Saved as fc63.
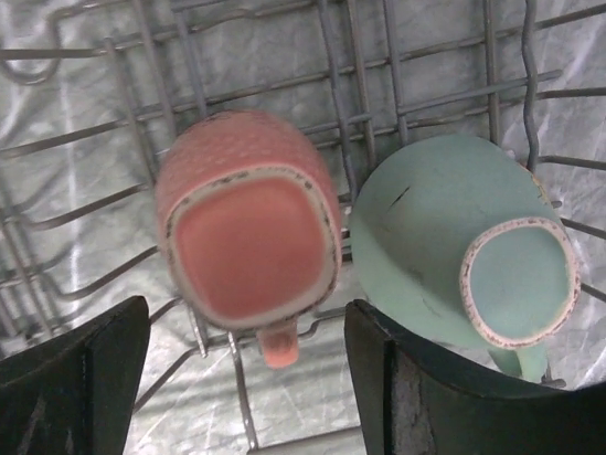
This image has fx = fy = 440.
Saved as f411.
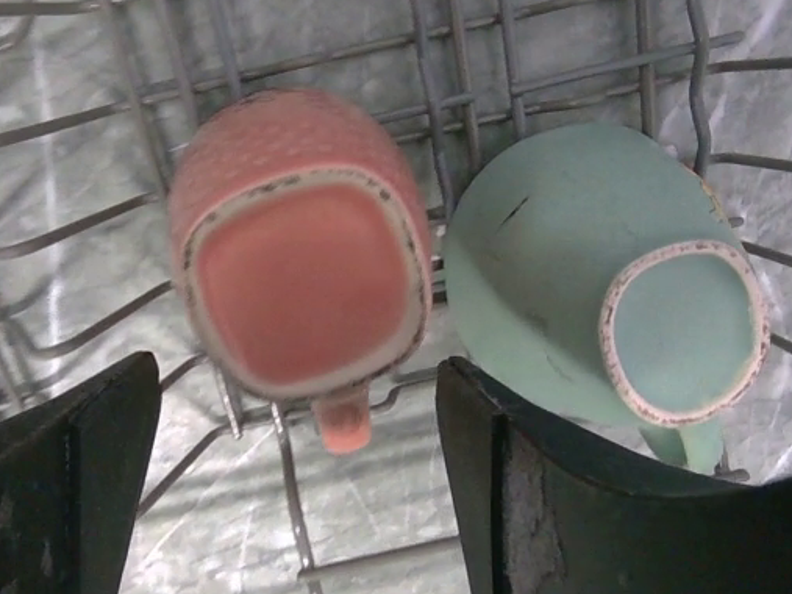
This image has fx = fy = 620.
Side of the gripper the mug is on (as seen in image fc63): right
